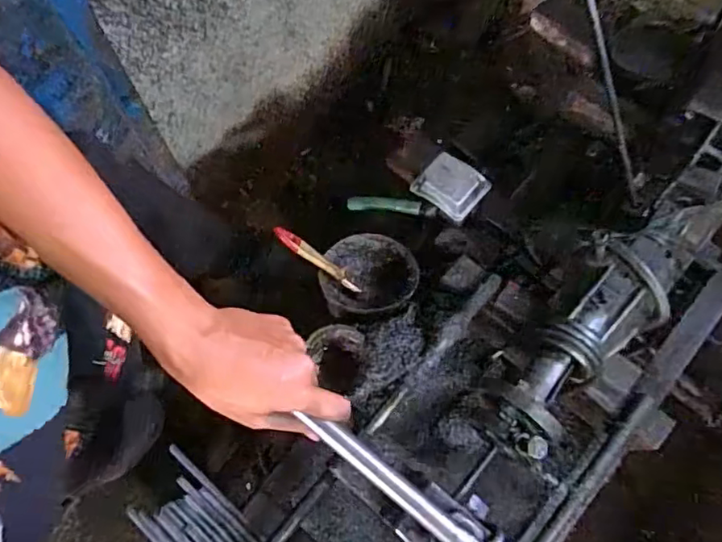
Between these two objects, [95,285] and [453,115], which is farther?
[453,115]

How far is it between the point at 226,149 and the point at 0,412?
106.3cm

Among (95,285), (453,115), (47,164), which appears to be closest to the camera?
(47,164)

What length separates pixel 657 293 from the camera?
1.994ft

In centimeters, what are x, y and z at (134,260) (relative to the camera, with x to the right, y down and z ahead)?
(-14.9, -0.7, 36.6)

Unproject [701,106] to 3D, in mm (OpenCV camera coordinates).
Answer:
(365, -176, 638)

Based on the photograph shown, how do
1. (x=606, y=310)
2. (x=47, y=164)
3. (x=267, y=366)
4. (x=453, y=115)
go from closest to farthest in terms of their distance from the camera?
(x=47, y=164) → (x=267, y=366) → (x=606, y=310) → (x=453, y=115)

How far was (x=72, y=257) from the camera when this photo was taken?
350 mm

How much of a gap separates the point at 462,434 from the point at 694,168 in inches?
15.63

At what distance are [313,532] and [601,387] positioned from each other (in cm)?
36.5

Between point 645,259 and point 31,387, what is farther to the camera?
point 645,259

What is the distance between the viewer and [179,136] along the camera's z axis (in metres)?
1.144

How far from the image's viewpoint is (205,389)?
0.395 meters

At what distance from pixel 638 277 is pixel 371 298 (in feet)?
1.041

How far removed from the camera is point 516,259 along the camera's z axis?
734 millimetres

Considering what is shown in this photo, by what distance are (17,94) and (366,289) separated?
0.511 m

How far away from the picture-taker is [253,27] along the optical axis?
1105mm

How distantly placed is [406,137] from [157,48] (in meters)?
0.649

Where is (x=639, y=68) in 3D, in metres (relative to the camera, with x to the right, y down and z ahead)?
(0.391, -0.286, 0.832)

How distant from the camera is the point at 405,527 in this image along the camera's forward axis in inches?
19.19

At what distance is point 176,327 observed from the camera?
38.2 centimetres

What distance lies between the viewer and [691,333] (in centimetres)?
78.7
